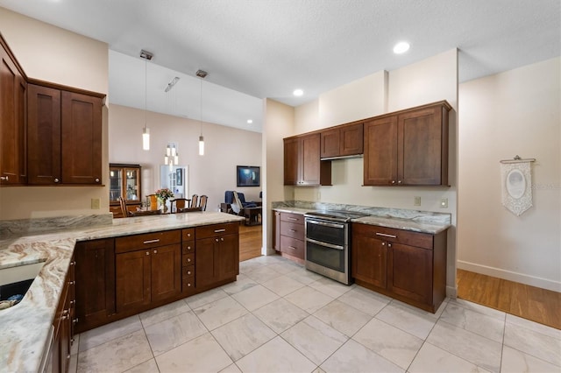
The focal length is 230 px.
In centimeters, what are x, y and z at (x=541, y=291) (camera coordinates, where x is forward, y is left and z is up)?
(289, -335, -135)

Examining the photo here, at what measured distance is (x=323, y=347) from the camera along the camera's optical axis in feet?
6.52

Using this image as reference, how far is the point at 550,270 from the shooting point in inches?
115

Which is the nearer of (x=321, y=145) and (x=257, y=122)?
(x=321, y=145)

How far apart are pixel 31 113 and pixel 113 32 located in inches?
47.6

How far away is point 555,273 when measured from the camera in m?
2.89

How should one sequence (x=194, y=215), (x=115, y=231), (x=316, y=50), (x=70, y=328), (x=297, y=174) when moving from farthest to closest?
(x=297, y=174) → (x=194, y=215) → (x=316, y=50) → (x=115, y=231) → (x=70, y=328)

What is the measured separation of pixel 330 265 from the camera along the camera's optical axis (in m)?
3.31

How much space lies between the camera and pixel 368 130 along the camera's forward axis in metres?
3.24

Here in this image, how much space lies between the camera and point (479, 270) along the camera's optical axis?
347cm

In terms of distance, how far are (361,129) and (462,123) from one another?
1743 millimetres

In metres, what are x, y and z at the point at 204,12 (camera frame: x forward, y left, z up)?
(2.23, 0.75, 1.72)

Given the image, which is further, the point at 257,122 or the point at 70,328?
the point at 257,122

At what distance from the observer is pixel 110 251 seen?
7.23ft

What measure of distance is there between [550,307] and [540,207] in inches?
49.4

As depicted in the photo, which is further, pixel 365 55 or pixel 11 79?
pixel 365 55

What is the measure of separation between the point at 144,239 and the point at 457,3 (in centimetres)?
382

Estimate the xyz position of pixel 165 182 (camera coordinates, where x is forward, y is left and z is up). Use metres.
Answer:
(7.26, 3.72, 0.13)

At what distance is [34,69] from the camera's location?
91.5 inches

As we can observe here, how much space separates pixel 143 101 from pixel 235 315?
223 inches

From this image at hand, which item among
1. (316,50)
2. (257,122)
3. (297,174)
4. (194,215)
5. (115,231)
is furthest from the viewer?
(257,122)

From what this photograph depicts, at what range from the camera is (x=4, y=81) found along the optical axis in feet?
5.57

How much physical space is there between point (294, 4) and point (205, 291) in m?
3.38
